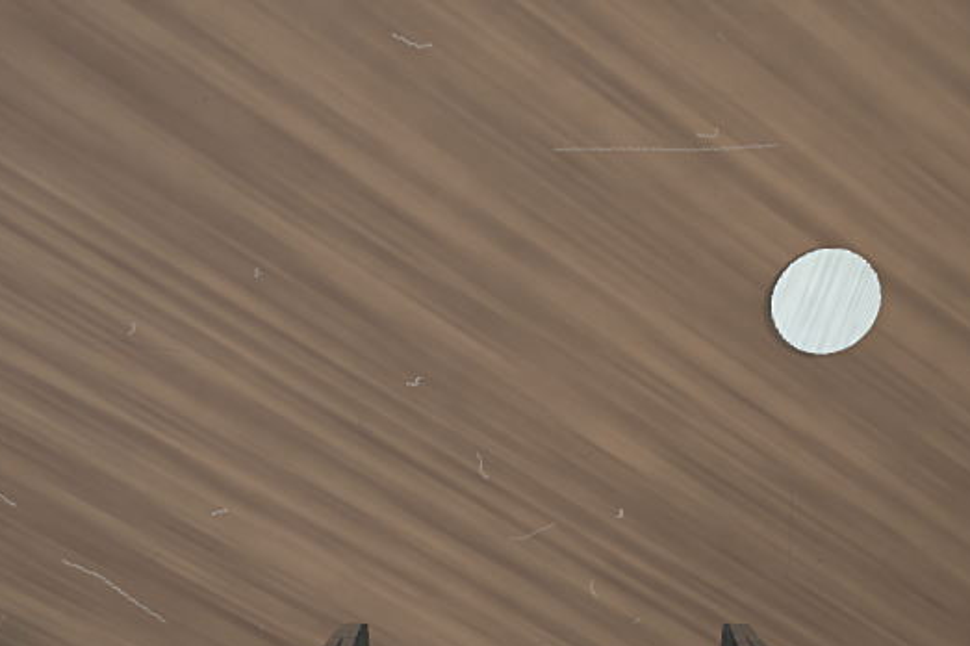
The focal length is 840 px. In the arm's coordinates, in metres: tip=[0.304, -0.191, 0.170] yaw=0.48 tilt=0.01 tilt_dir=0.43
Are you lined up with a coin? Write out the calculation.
Coin: at (826, 299)
Going straight down, the gripper lands at: (541, 388)
Gap right in the image ≈ 0.063 m
Gap up in the image ≈ 0.022 m
Image right, in the arm's axes = (cos(yaw), sin(yaw)) = (cos(0.48), sin(0.48)) = (0.887, 0.462)
Image up, in the arm's axes = (-sin(yaw), cos(yaw)) = (-0.462, 0.887)
Move = gap right × image right + gap up × image up = 0.063 × (0.887, 0.462) + 0.022 × (-0.462, 0.887) = (0.046, 0.049) m
Target = tip + move = (0.304, -0.191) + (0.046, 0.049) = (0.350, -0.142) m
Distance to move = √(0.046² + 0.049²) = 0.067 m
Lined up (within 0.02 m)? 0.067 ≥ 0.02, so no
